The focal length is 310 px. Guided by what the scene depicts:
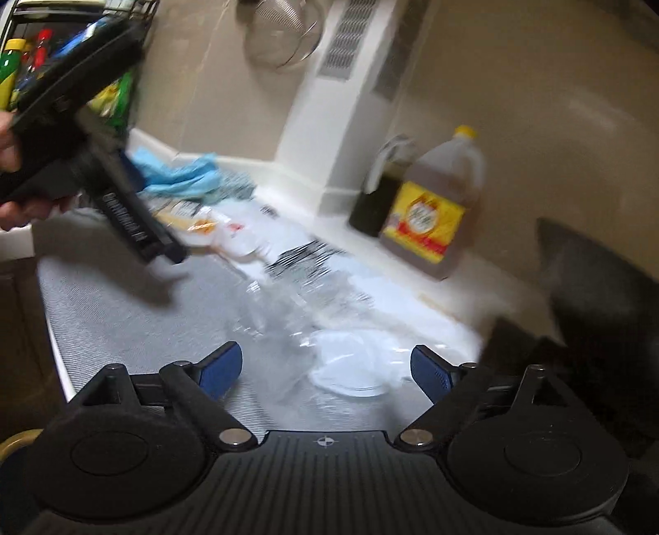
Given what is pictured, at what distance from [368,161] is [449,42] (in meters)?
0.336

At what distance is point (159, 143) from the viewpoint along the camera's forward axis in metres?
0.483

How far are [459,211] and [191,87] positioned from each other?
48.3cm

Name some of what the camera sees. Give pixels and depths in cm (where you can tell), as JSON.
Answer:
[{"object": "clear plastic bag", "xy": [313, 329]}, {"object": "grey mat", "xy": [124, 313], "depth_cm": 17.6}, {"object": "white patterned sheet", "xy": [412, 317], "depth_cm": 30.0}, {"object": "dark wok", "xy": [597, 288]}]

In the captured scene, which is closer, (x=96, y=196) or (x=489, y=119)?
(x=96, y=196)

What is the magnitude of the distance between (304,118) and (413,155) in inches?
8.88

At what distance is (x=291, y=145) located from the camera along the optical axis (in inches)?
22.99

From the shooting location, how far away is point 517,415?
0.188ft

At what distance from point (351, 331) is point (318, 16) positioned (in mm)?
534

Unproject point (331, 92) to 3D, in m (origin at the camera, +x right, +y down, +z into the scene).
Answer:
(0.004, -0.346, 0.511)

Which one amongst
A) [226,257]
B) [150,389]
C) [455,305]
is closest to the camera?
[150,389]

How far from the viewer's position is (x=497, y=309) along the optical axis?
1.555 feet

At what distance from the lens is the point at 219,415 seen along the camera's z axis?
0.209 feet

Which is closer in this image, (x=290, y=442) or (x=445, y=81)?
(x=290, y=442)

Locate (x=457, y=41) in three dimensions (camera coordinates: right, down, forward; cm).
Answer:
(27.0, -49.2, 46.7)

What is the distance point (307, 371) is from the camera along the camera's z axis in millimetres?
195

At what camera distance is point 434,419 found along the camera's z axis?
0.065 m

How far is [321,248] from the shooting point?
1.237ft
